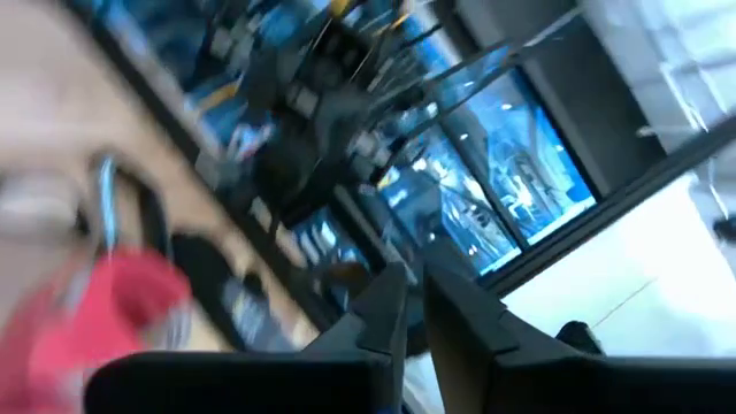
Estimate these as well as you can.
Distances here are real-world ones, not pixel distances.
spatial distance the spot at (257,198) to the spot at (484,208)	3.29 m
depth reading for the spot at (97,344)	0.20 m
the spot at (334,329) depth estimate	0.06 m
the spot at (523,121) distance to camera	3.49 m
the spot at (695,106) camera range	2.84 m
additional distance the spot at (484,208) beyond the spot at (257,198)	3.02 m
